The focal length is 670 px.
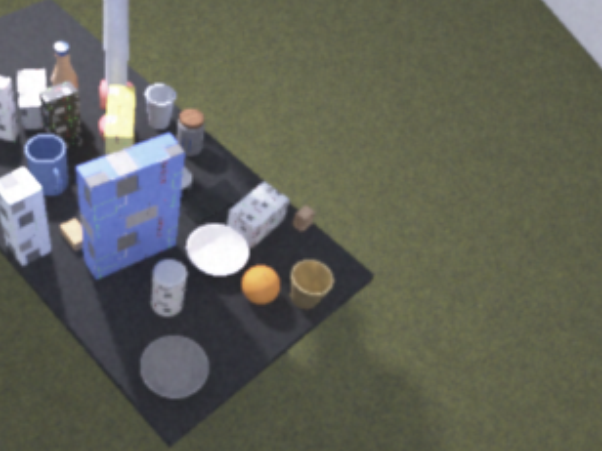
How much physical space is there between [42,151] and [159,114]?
12.35 inches

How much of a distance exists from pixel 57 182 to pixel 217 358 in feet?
1.75

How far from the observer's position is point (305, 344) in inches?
98.37

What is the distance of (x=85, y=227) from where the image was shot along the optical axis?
1.31 metres

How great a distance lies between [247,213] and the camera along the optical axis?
59.41 inches

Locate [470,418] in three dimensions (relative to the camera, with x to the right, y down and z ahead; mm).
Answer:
(589, 685, 2457)

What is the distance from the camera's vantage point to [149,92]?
1.68m

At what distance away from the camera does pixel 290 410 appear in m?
2.32

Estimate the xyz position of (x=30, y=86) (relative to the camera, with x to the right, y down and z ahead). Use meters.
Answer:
(-0.676, -0.349, 1.617)

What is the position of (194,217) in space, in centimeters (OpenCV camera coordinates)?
(-25.0, -1.9, 155.6)

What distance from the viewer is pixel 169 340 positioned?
1.32 meters

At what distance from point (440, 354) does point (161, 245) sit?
1.47 metres

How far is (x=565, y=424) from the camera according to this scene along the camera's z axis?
252.8cm

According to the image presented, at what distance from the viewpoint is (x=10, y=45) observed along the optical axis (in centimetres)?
181.0

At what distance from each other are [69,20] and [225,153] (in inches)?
26.67

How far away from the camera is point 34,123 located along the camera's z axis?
1.62 metres
